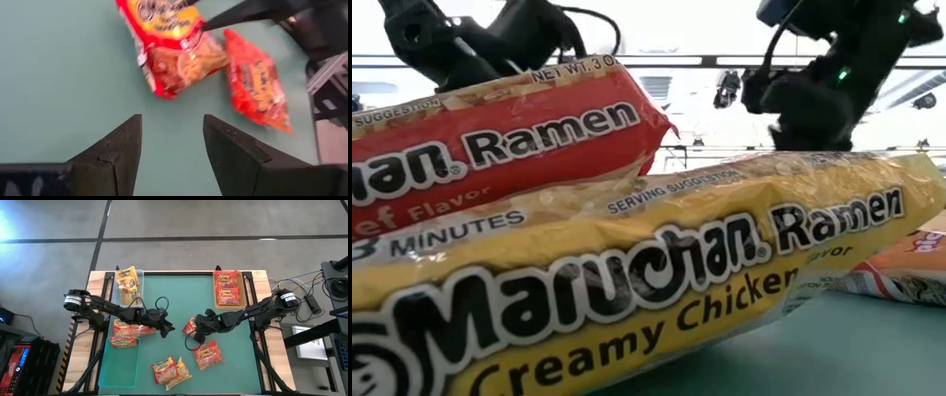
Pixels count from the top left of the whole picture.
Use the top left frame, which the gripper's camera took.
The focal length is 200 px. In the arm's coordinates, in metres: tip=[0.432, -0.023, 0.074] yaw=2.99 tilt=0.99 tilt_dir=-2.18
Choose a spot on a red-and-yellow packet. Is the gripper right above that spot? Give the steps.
Red-and-yellow packet: pixel (171, 43)
Where the gripper would land: (120, 146)
Error right in the picture: about 0.027 m
Error up in the picture: about 0.091 m
Picture right, in the arm's axes = (cos(yaw), sin(yaw)) = (cos(2.99), sin(2.99)) = (-0.989, 0.151)
Picture up, in the arm's axes = (-sin(yaw), cos(yaw)) = (-0.151, -0.989)
Move = error right * picture right + error up * picture up = 0.027 * (-0.989, 0.151) + 0.091 * (-0.151, -0.989) = (-0.040, -0.086) m
Target = tip + move = (0.432, -0.023) + (-0.040, -0.086) = (0.392, -0.109) m
Distance to move = sqrt((-0.040)^2 + (-0.086)^2) = 0.095 m
Lined up (within 0.02 m)? 0.095 >= 0.02, so no
